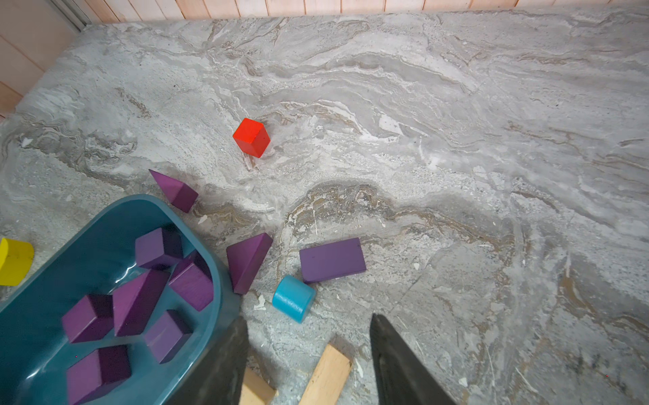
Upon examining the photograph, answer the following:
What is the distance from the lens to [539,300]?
0.192m

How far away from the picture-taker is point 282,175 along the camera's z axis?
28.2 centimetres

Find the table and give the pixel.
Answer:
[456, 140]

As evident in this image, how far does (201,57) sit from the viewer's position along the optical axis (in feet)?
1.347

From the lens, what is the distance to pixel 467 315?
7.69 inches

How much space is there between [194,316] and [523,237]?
32.7 centimetres

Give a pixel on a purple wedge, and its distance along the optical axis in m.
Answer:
(247, 261), 0.217 m

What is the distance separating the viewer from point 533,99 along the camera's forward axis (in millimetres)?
266

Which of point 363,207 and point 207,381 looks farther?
point 363,207

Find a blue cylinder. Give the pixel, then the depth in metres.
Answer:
[293,298], 0.196 metres

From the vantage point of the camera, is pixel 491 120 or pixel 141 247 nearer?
pixel 141 247

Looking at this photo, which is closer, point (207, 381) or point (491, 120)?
point (207, 381)

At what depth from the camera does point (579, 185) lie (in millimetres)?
222

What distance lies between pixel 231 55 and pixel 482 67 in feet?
1.268

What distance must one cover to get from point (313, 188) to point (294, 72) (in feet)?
0.640

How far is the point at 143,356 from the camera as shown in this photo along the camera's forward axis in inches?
8.79

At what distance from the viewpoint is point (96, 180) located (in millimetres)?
330

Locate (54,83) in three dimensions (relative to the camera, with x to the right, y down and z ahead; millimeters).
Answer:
(-524, -222, 462)

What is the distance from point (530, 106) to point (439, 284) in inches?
9.04

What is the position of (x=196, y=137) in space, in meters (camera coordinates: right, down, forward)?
(-0.167, -0.085, 0.333)
